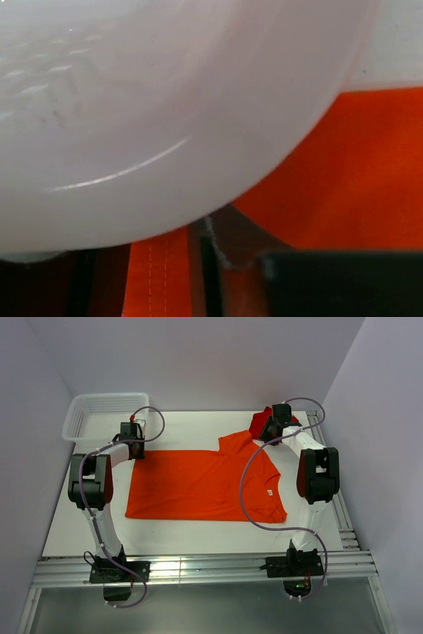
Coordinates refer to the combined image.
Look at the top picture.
Is the orange t-shirt at (x=405, y=172) left or right of the robot hand?
right

Please report the distance between the lens and the orange t-shirt at (x=405, y=172). Give it in cm.
14.6

